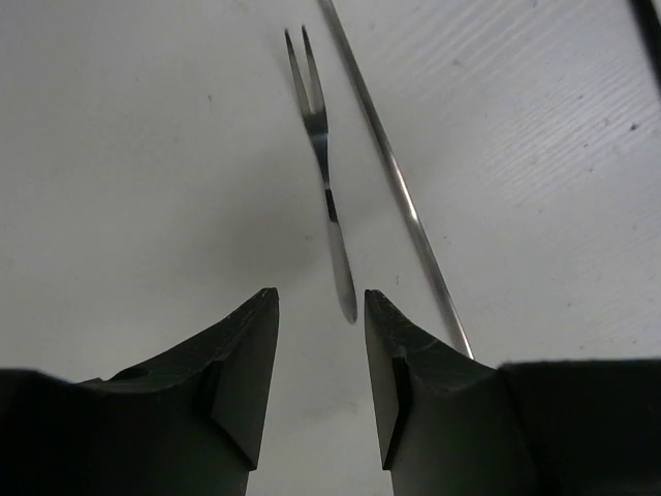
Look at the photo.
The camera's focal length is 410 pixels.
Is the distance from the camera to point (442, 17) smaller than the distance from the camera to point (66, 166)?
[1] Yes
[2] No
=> 1
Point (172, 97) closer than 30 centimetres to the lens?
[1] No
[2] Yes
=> 2
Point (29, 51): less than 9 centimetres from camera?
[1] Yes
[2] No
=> 2
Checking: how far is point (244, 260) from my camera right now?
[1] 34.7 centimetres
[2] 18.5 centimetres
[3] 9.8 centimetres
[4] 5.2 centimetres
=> 2
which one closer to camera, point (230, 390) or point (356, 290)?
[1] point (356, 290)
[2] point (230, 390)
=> 2
